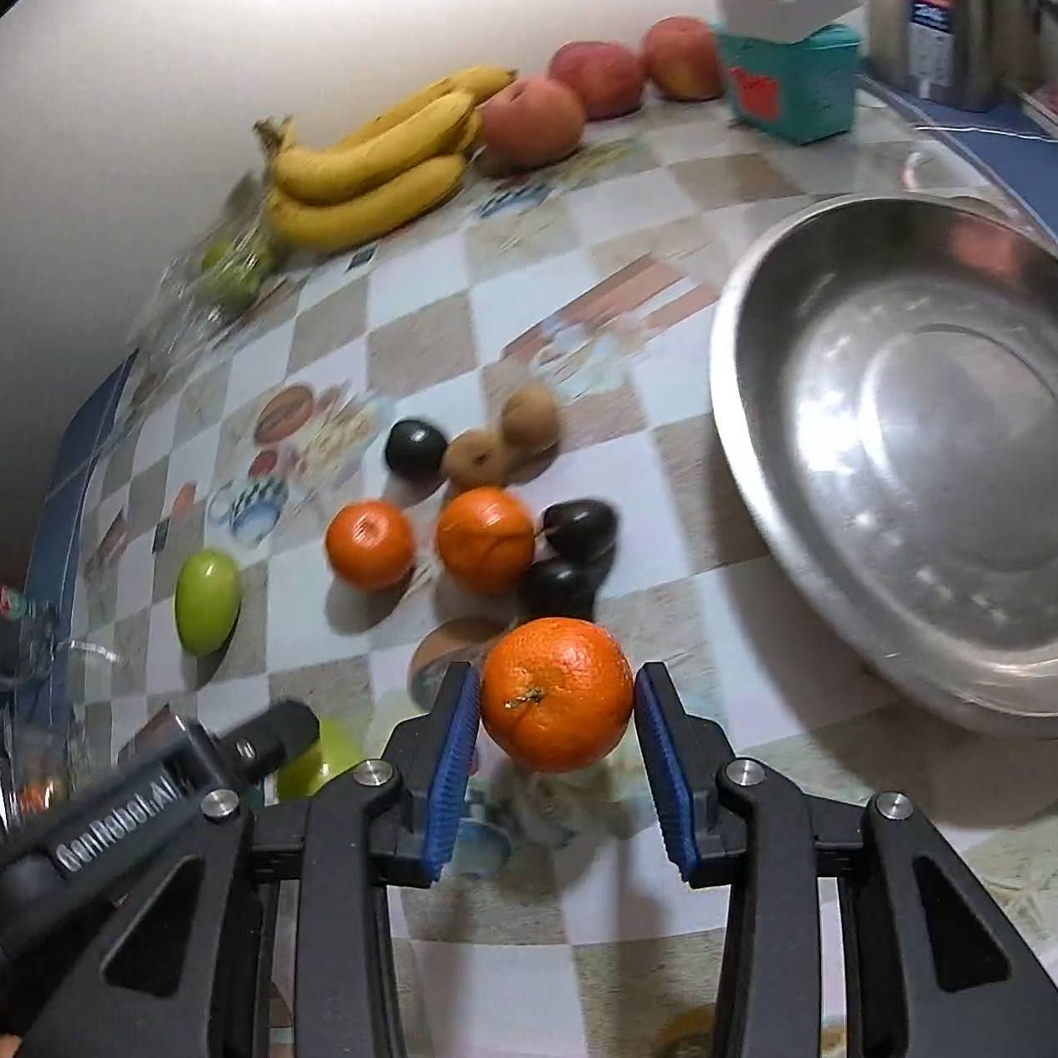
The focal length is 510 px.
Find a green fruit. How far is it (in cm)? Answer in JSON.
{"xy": [208, 603], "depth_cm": 22.8}
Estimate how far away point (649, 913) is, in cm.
14.7
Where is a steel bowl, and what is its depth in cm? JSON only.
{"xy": [956, 448], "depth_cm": 15.7}
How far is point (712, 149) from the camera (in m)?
0.24
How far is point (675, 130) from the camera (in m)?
0.26
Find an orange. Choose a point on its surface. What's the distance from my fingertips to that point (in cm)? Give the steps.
Where the fingertips would meet: at (555, 686), depth ≈ 12.9 cm
Orange: at (556, 681), depth ≈ 11.7 cm
Ahead = object depth − fingertip depth = 11.7 − 12.9 = -1.2 cm
Right of the fingertips ≈ 0.0 cm
Down from the fingertips ≈ -0.5 cm
Straight-line distance = √(ahead² + right² + down²) = √((-1.2)² + 0.0² + (-0.5)²) = 1.3 cm
